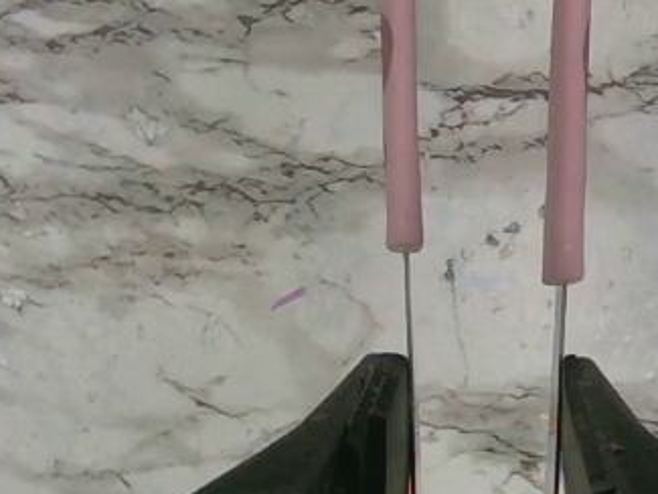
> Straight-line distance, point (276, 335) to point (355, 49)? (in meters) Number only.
0.092
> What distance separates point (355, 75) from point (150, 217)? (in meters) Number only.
0.075
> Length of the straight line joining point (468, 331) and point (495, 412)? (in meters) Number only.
0.030
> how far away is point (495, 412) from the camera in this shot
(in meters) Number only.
0.283
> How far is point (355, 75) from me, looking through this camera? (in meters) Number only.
0.261
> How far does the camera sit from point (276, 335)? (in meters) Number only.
0.286
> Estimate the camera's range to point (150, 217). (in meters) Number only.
0.280
